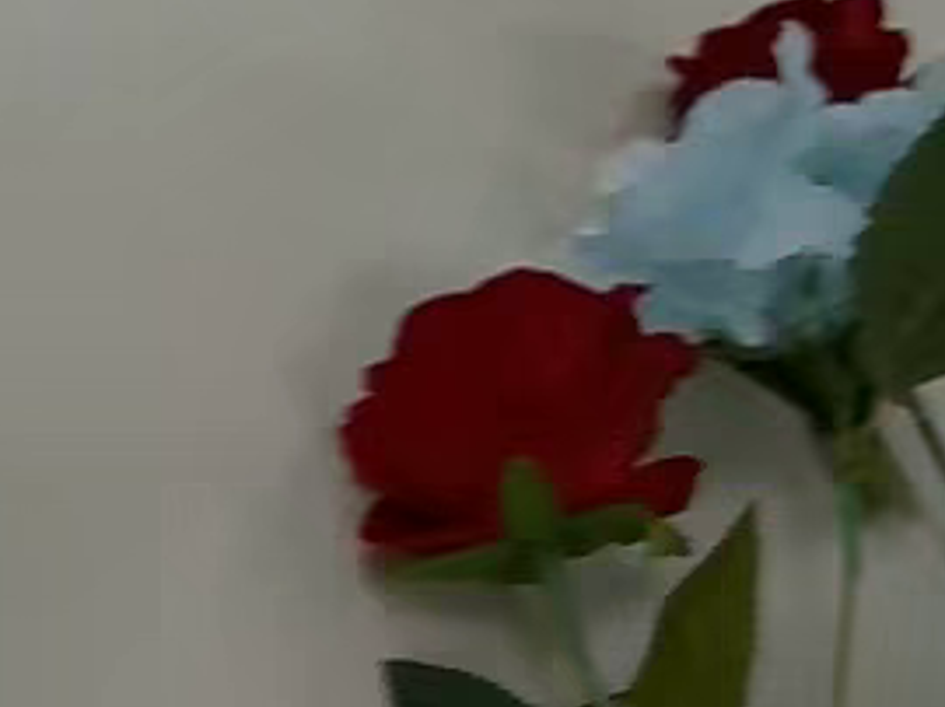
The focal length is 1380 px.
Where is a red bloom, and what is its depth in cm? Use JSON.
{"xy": [435, 432], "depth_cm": 32.5}
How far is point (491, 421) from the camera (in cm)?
32.0
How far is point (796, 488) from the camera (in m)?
0.445
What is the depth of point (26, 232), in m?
0.345
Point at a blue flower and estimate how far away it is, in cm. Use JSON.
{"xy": [757, 215], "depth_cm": 36.7}
